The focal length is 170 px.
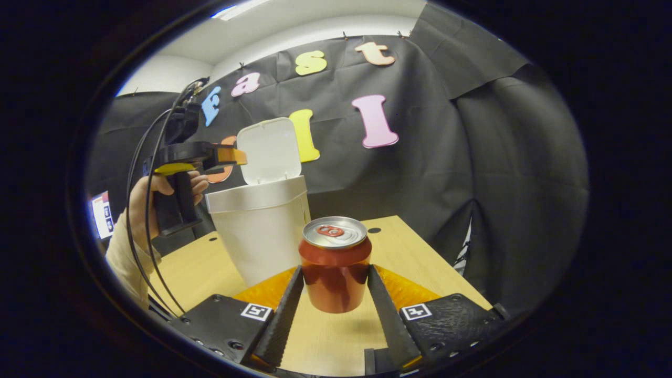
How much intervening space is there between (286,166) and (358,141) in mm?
408

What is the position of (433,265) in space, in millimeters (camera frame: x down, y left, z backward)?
(210, -253, -351)

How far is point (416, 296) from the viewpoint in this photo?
0.252ft

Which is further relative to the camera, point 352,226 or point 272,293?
point 352,226

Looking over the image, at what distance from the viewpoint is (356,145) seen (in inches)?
28.61

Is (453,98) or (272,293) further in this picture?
(453,98)

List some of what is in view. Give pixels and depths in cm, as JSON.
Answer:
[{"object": "raised lid", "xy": [269, 149], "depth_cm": 43.7}, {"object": "tapered white bin", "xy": [262, 231], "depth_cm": 28.8}, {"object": "light wood bench", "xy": [409, 257], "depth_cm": 42.2}]

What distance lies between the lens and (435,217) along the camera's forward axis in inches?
28.60

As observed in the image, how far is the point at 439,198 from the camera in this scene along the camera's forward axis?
2.306 feet

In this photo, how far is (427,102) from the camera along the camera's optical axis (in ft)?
2.012

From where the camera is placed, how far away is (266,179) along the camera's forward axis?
18.20 inches

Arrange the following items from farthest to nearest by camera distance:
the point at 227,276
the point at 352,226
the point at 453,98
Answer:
the point at 453,98 → the point at 227,276 → the point at 352,226

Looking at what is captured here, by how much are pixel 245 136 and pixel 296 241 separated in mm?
381

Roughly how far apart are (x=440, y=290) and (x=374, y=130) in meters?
0.713

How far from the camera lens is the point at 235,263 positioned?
1.035ft

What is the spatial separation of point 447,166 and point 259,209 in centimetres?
78.4

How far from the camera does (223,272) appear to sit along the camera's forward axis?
416 millimetres

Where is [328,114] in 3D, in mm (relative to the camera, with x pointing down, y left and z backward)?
(-456, 47, -739)
